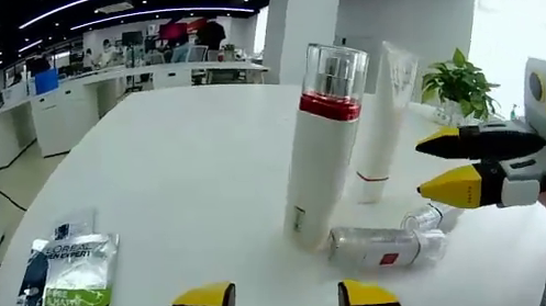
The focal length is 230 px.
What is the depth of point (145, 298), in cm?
13.4
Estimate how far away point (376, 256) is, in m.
0.179
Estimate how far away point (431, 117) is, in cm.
93.0
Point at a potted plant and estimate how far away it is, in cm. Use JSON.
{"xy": [459, 83], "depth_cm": 71.4}
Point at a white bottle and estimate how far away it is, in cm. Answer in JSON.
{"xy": [334, 78], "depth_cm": 14.1}
